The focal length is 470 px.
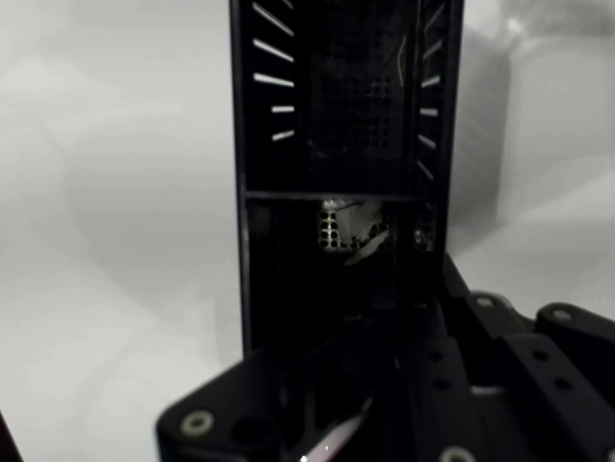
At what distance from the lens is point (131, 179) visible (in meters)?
0.32

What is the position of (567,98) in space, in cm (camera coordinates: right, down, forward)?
(13.4, -6.8, 23.5)

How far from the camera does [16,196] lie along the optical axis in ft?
1.14

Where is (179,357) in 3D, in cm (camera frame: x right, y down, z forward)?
(-9.3, 9.1, 34.7)

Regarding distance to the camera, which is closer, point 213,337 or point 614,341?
point 614,341

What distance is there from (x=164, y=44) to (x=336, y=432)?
0.836ft

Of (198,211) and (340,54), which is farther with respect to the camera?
(198,211)

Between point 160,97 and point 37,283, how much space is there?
177mm

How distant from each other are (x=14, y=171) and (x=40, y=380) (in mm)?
168

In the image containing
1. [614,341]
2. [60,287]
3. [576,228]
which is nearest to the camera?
[614,341]

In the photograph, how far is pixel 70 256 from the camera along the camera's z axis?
0.35 metres

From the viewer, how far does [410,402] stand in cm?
8.3

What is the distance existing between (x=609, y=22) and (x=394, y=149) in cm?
12.1

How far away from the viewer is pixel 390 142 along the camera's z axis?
0.768 feet

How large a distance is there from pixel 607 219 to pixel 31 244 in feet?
1.24

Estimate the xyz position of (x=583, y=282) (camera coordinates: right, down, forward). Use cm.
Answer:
(15.6, 2.9, 25.6)

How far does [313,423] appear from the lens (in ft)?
0.36

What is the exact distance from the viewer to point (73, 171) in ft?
1.08

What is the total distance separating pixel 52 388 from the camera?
0.39 meters

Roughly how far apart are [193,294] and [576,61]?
27.0 cm

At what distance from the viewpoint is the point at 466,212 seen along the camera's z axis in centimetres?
26.4

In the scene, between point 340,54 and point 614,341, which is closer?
point 614,341

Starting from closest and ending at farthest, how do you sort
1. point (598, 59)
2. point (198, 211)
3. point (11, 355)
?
point (598, 59), point (198, 211), point (11, 355)
